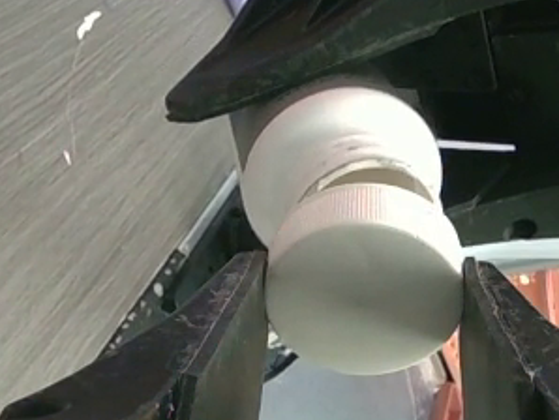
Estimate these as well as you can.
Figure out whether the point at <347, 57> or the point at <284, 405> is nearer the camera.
point at <347, 57>
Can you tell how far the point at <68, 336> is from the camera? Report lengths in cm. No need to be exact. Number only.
40
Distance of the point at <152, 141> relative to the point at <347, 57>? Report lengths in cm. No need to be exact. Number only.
34
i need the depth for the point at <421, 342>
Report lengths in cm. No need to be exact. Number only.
14
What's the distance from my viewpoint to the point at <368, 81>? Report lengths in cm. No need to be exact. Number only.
18
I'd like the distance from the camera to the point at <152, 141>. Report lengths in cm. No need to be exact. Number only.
50
